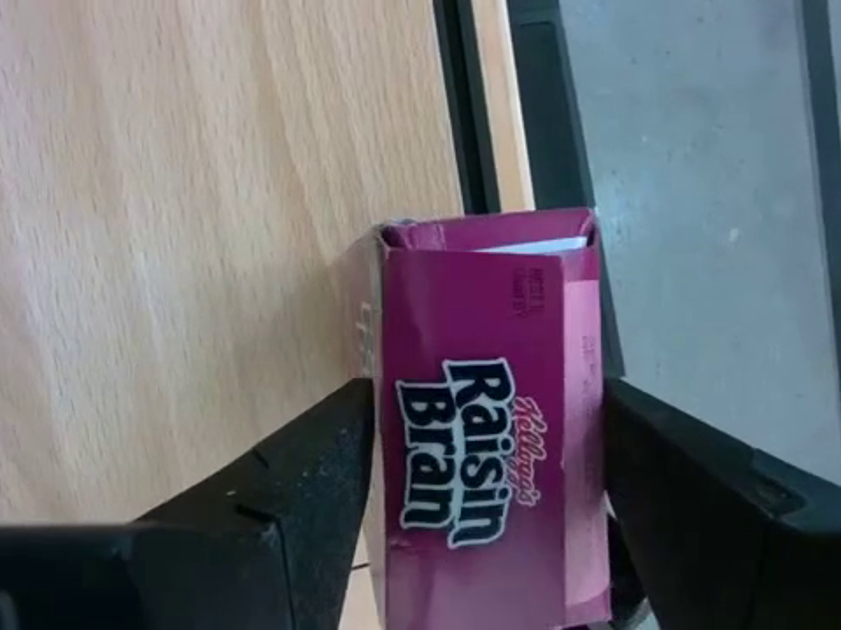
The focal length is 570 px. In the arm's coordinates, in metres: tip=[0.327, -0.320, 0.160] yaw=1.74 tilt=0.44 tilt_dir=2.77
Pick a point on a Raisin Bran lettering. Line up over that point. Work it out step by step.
Raisin Bran lettering: pixel (456, 412)
Where the gripper would land: (497, 409)
Gap right in the picture ≈ -0.012 m
Gap up in the picture ≈ 0.002 m
Picture right, in the arm's axes = (cos(yaw), sin(yaw)) = (cos(1.74), sin(1.74)) = (-0.168, 0.986)
Picture up, in the arm's axes = (-sin(yaw), cos(yaw)) = (-0.986, -0.168)
Move = gap right × picture right + gap up × picture up = -0.012 × (-0.168, 0.986) + 0.002 × (-0.986, -0.168) = (0.000, -0.012) m
Goal = tip + move = (0.327, -0.320) + (0.000, -0.012) = (0.327, -0.332) m
Distance to move = √(0.000² + (-0.012)²) = 0.012 m
Lined up before the move (within 0.02 m)? 0.012 < 0.02, so yes
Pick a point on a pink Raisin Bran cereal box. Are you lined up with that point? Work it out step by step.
Pink Raisin Bran cereal box: pixel (472, 300)
Where the gripper would land: (497, 409)
Gap right in the picture ≈ -0.010 m
Gap up in the picture ≈ 0.021 m
Picture right, in the arm's axes = (cos(yaw), sin(yaw)) = (cos(1.74), sin(1.74)) = (-0.168, 0.986)
Picture up, in the arm's axes = (-sin(yaw), cos(yaw)) = (-0.986, -0.168)
Move = gap right × picture right + gap up × picture up = -0.010 × (-0.168, 0.986) + 0.021 × (-0.986, -0.168) = (-0.019, -0.013) m
Goal = tip + move = (0.327, -0.320) + (-0.019, -0.013) = (0.308, -0.333) m
Distance to move = √((-0.019)² + (-0.013)²) = 0.023 m
Lined up (within 0.02 m)? 0.023 ≥ 0.02, so no
